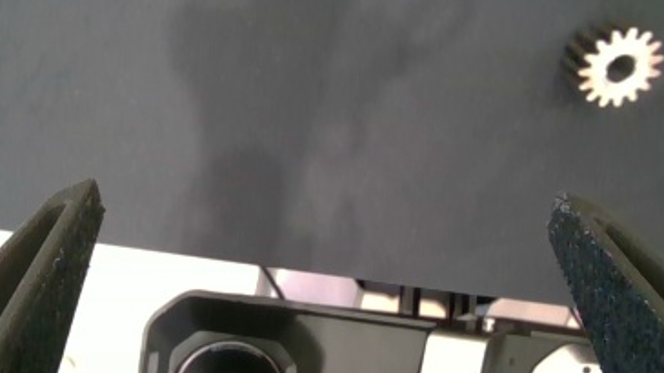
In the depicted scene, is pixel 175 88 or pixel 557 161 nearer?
pixel 175 88

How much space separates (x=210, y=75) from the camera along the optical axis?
0.34 m

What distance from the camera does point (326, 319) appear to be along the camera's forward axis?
1.557ft

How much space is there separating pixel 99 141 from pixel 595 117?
29.8 cm

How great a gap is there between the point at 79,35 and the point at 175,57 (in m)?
0.05

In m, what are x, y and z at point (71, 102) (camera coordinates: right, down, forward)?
(-0.154, -0.050, 0.339)

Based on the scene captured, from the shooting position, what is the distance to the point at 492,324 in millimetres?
520

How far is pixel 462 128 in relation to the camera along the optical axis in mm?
364

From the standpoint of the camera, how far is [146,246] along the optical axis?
389 millimetres

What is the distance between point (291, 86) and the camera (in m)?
0.34

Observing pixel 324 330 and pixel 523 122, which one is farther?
pixel 324 330

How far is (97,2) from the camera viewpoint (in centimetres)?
31.4

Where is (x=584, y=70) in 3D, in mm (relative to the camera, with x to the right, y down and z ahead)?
(131, -60, 326)

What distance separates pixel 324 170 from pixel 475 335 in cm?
22.4

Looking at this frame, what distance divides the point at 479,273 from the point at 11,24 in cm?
33.1

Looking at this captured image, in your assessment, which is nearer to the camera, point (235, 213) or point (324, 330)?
point (235, 213)

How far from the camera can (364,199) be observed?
382 millimetres
